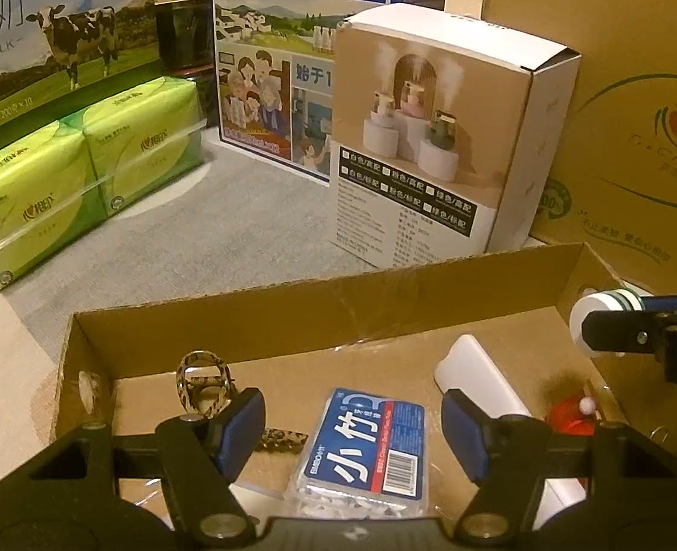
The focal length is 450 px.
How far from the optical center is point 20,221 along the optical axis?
29.9 cm

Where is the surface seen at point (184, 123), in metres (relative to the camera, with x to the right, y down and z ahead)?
(-0.154, -0.151, 0.411)

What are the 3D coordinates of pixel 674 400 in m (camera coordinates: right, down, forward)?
(0.201, 0.074, 0.205)

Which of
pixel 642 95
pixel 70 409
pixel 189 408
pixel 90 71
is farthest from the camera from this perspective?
pixel 90 71

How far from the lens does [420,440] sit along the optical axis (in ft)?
0.649

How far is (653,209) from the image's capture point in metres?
0.302

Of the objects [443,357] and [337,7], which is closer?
[443,357]

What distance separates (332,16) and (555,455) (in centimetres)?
35.9

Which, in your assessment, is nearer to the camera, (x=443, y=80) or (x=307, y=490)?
(x=307, y=490)

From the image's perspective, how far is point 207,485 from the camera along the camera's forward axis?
0.071 meters

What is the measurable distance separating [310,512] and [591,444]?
0.401 feet

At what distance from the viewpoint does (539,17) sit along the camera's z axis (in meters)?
0.280

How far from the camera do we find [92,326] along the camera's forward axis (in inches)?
8.70

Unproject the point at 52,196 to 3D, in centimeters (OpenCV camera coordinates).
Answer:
(-24.1, -6.8, 31.8)

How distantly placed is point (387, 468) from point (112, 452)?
0.414 ft

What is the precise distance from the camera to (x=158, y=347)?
245 millimetres

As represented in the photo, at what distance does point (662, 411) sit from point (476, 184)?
18.6 centimetres

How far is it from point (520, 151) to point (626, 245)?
184 millimetres

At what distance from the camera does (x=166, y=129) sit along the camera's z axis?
1.296 ft

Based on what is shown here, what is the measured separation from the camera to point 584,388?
0.253 m

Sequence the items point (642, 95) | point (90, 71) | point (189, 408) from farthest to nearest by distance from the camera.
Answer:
point (90, 71)
point (642, 95)
point (189, 408)

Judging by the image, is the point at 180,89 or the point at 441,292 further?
the point at 180,89

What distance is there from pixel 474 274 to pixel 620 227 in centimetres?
17.5
